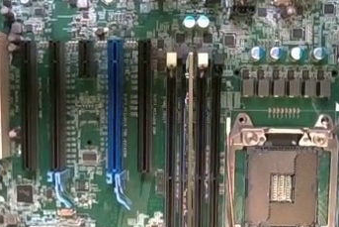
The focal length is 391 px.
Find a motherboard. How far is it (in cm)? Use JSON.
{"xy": [75, 136], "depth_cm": 27.6}
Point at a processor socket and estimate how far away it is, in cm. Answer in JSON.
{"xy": [280, 185], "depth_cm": 27.0}
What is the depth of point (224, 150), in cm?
26.9
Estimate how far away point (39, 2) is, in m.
0.27
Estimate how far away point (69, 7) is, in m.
0.27
